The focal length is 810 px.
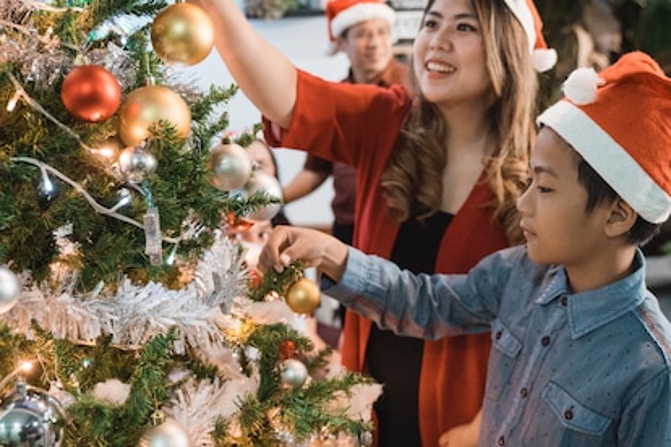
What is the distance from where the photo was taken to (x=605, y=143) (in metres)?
1.26

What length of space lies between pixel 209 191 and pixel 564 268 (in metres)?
0.67

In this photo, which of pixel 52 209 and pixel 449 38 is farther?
pixel 449 38

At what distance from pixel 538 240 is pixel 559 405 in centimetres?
27

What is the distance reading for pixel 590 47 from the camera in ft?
18.8

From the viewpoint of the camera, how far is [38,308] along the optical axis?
3.33ft

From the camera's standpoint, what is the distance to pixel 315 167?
3328mm

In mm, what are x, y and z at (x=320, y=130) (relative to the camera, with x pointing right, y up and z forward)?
(-32, 197, 1700)

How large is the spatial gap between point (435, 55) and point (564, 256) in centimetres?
56

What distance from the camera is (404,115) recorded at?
1821 millimetres

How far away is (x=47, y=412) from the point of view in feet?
3.02

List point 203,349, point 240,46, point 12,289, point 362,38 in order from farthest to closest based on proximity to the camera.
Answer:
point 362,38, point 240,46, point 203,349, point 12,289

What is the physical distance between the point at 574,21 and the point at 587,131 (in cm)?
529

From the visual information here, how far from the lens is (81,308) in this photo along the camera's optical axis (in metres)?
1.02

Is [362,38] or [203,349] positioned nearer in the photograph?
[203,349]

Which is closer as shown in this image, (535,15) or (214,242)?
(214,242)

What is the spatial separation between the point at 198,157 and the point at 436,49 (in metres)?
0.77

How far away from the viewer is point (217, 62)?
169 inches

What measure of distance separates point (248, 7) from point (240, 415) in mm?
4506

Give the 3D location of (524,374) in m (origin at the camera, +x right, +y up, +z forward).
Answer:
(0.33, -0.27, 1.41)

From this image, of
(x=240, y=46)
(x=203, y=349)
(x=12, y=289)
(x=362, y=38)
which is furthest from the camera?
(x=362, y=38)

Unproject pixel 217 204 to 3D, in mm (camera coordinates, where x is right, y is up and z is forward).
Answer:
(-161, 26, 1112)

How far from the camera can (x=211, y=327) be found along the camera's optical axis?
1.10 metres
